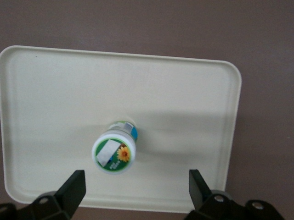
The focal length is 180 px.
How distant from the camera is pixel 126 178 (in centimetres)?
31.6

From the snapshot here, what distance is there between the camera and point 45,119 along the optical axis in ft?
0.98

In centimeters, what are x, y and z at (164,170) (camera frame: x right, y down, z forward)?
(2.7, 10.8, 31.4)

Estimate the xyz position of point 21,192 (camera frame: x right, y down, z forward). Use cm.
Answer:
(-23.3, 15.0, 31.9)

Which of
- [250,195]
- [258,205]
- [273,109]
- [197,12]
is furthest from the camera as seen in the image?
[250,195]

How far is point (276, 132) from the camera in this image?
0.30 m

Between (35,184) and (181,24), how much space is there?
0.38 m

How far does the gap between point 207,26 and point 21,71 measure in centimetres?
30.8

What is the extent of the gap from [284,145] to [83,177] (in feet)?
1.10

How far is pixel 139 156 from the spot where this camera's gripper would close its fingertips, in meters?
0.16

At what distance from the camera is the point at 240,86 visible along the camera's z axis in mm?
282

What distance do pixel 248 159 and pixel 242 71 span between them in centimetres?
15.6

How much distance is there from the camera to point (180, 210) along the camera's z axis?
32.2 centimetres

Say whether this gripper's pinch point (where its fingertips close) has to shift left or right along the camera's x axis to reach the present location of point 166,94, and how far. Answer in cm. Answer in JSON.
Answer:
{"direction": "right", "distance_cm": 3.9}

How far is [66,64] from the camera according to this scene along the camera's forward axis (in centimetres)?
28.4

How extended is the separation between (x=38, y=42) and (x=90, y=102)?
124 millimetres

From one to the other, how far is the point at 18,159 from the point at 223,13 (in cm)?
42.4

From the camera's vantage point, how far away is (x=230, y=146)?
0.30 meters

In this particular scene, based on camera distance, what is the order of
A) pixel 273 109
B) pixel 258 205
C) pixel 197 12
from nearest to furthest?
pixel 258 205 < pixel 197 12 < pixel 273 109

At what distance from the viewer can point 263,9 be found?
0.896 feet

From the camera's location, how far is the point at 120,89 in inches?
11.46

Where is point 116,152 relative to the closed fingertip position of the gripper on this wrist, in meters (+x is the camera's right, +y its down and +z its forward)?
(-0.027, -0.004, 0.047)

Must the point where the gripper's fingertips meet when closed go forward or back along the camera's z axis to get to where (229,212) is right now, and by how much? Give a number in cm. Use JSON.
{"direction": "back", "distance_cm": 6.7}

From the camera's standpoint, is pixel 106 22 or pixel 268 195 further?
pixel 268 195

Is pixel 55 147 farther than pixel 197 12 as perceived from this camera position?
Yes

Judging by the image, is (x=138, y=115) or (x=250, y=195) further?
(x=250, y=195)

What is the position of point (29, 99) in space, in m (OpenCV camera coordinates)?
(-0.199, -0.018, 0.293)
